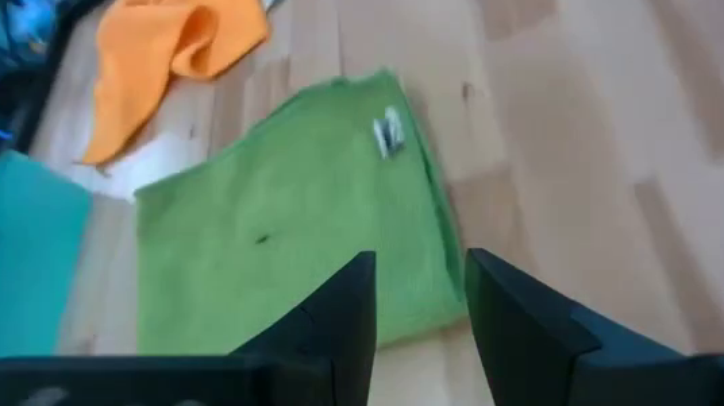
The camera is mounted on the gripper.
Estimate the camera's range to the spot at (697, 155). Measure in centimeters. Reply in plain English.
I'd estimate 16.3 centimeters.
From the camera, how far is the spot at (265, 176) (centimeters)? Reply in plain English.
Looks like 28.3 centimeters.
So how far away from us is the spot at (388, 158) in this picture (centimeters)? Reply in plain English.
Estimated at 23.5 centimeters.
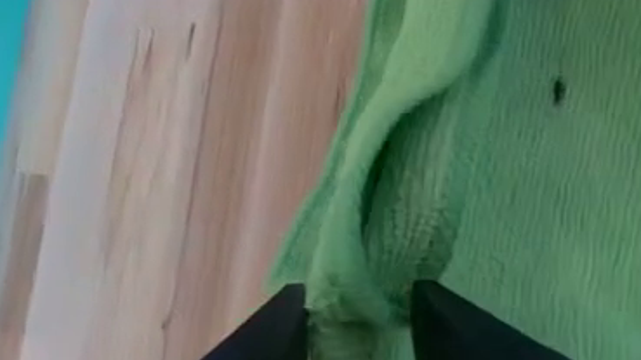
Estimate the camera's range to the spot at (32, 296). Measure in centimeters. Reply in plain English.
I'd estimate 29.1 centimeters.
From the camera, how far is the spot at (336, 268) (centimeters)? Reply in plain English.
Looks like 10.7 centimeters.
So how far away from us is the spot at (471, 324) in this picture (centimeters)? Reply in plain English.
Estimated at 8.3 centimeters.
